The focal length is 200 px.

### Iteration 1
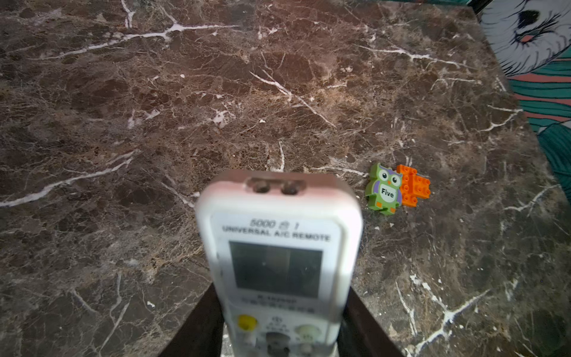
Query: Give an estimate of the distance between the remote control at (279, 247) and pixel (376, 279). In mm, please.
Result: 307
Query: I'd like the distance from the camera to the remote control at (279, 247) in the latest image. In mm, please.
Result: 58
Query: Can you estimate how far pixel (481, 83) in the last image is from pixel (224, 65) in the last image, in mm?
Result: 585

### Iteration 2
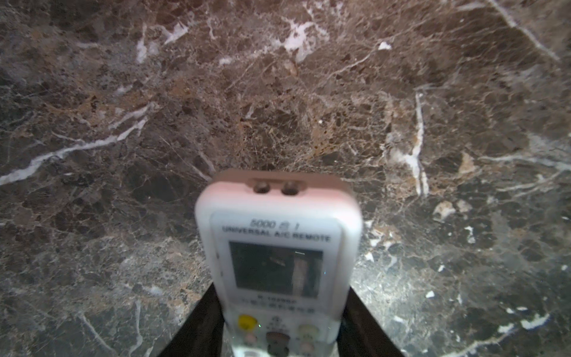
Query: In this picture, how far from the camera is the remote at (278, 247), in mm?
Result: 58

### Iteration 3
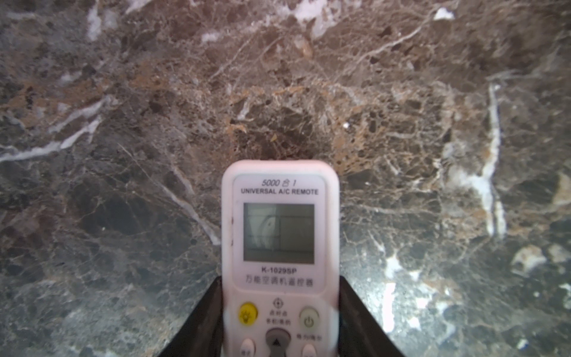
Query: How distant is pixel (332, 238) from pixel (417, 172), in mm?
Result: 59
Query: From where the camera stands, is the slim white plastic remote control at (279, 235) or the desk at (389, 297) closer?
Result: slim white plastic remote control

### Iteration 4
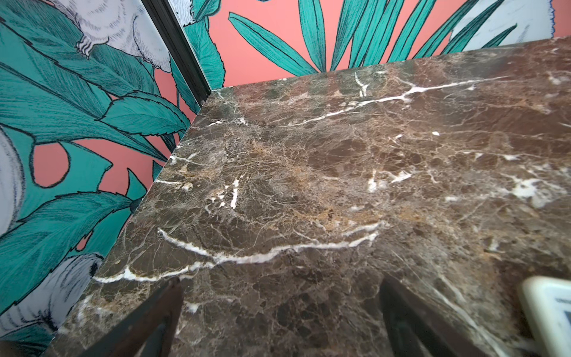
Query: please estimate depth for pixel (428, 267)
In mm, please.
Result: 148
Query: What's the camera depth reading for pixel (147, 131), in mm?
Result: 345
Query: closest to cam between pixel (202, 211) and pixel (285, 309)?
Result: pixel (285, 309)
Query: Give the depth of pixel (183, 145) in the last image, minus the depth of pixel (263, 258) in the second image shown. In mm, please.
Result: 261
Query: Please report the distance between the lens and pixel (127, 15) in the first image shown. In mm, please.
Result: 310
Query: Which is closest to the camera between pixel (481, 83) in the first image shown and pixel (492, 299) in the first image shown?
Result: pixel (492, 299) in the first image shown
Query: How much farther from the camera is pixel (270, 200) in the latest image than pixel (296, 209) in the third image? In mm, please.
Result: 138
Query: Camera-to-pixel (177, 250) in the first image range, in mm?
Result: 249
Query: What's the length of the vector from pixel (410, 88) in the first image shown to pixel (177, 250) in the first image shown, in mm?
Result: 500
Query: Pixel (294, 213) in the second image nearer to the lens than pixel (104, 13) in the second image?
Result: Yes.
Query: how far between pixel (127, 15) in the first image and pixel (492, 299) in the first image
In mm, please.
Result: 729
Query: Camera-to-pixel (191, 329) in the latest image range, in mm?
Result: 159
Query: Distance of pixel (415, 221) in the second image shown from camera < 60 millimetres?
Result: No.
